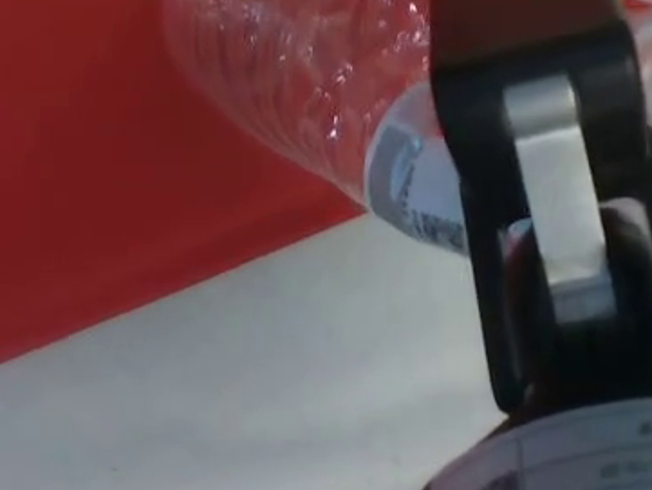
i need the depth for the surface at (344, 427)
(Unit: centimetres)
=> approx. 52.1 cm
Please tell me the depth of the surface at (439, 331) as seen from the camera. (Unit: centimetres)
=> approx. 49.3 cm
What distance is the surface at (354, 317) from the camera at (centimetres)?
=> approx. 47.8 cm
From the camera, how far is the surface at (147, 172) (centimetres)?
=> approx. 41.1 cm
